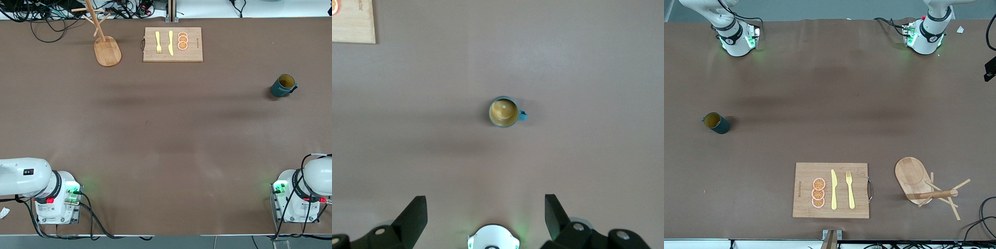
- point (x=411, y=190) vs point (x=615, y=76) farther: point (x=411, y=190)
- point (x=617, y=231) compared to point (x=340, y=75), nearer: point (x=617, y=231)
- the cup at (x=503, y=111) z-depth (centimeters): 62.5
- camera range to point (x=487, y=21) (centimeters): 57.6
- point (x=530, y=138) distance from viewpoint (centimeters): 64.9
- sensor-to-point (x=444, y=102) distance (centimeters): 63.1
